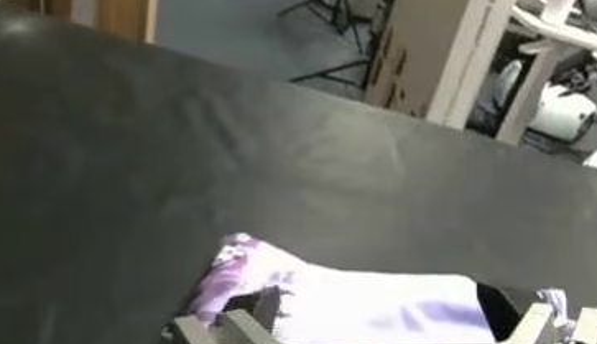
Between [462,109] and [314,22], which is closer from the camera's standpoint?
[462,109]

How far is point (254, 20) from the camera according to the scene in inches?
127.66

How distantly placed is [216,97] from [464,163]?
0.898ft

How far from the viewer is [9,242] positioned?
0.343 m

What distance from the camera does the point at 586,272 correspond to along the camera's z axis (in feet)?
1.525

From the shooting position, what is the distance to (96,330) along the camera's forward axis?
306 millimetres

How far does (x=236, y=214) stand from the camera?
0.417 m

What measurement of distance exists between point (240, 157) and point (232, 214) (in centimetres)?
7.9

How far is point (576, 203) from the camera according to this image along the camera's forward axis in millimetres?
571

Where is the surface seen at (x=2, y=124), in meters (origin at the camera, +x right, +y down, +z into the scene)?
(-0.224, -0.037, 0.438)

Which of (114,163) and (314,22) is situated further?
(314,22)

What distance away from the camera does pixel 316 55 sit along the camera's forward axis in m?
3.049

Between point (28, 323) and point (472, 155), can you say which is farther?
point (472, 155)

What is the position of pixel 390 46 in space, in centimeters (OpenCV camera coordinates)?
(32.7, -43.9, 187.1)

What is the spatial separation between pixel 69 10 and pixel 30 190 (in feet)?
2.900

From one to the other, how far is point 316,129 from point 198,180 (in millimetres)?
160

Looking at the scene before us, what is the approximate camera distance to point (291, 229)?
41.7 centimetres
